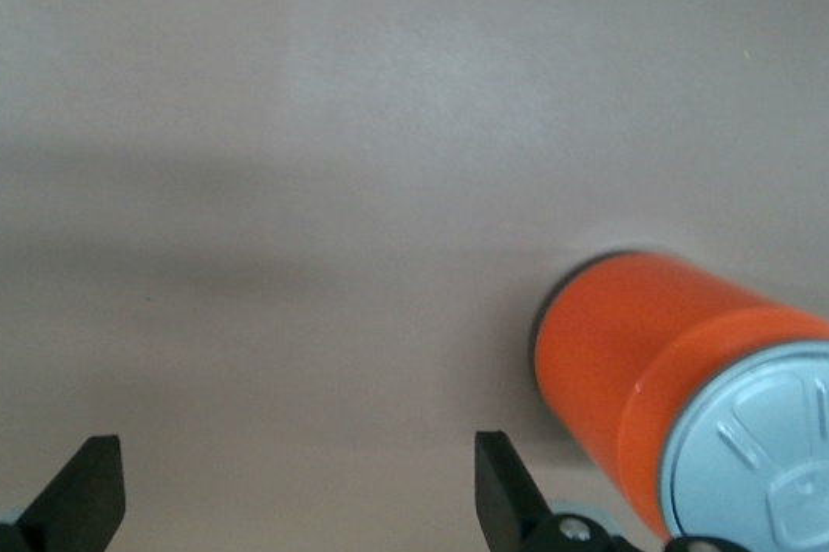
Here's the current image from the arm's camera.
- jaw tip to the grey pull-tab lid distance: 32.0 centimetres
